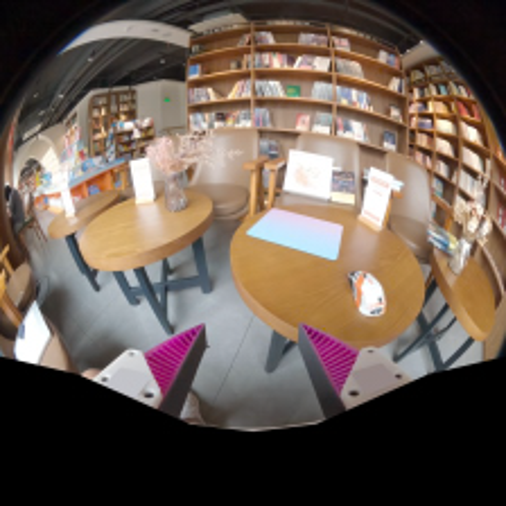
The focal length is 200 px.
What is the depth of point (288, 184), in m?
1.138
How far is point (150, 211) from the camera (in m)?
0.704
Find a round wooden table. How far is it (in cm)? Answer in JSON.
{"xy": [283, 283], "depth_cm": 41.5}
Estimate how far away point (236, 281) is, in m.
0.441
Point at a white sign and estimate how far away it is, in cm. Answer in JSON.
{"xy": [143, 179], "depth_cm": 73.6}
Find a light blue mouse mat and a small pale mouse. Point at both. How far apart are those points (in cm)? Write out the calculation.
Light blue mouse mat: pixel (294, 233), depth ≈ 57.6 cm
Small pale mouse: pixel (367, 292), depth ≈ 34.2 cm
Gap in the image plane ≈ 17.0 cm
Depth gap = 57.6 - 34.2 = 23.4 cm
Total distance = √(gap in the image plane² + depth gap²) = √(17.0² + 23.4²) = 28.9 cm
